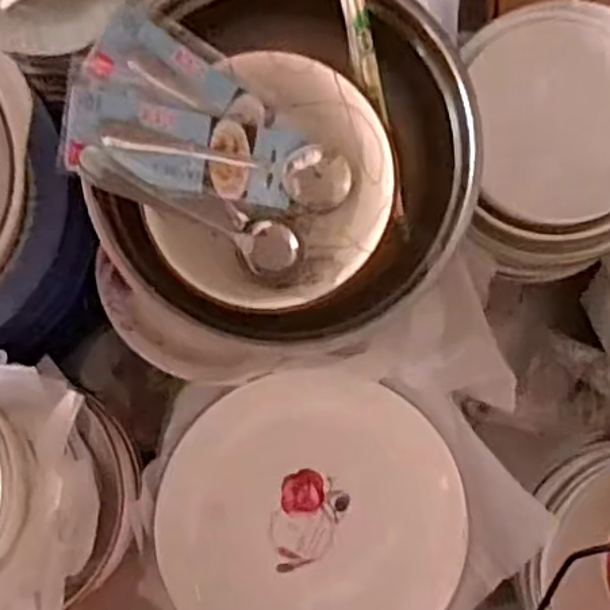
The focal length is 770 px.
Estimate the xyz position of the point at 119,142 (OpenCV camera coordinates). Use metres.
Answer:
(-0.124, -0.106, 0.531)

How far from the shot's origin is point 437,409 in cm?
62.2

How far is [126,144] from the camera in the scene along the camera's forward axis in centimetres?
53.3

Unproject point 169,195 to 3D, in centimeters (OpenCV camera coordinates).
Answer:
(-9.4, -7.5, 55.0)

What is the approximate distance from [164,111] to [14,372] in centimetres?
20.2

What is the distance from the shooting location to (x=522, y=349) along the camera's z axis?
77.4cm

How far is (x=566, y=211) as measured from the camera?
63.9 cm

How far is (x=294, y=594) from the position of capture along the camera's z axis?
0.63 meters

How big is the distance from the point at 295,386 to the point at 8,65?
316 millimetres

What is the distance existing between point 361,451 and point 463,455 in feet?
0.28

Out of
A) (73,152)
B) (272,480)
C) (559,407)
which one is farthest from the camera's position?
(559,407)

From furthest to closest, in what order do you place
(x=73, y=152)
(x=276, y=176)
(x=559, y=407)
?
(x=559, y=407), (x=276, y=176), (x=73, y=152)

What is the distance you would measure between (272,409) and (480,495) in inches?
7.39

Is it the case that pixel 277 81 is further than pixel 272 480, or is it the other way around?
pixel 272 480

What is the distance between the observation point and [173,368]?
633 millimetres

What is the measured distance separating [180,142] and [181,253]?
0.07 meters

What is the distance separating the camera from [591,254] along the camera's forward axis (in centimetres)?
61.7

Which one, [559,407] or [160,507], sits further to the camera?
[559,407]

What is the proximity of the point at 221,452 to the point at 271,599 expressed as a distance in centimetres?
13.1

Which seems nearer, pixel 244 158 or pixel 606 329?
pixel 244 158

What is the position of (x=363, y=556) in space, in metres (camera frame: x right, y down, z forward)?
(0.049, 0.214, 0.630)

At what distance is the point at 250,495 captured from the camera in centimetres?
63.9

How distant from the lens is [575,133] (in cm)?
63.2
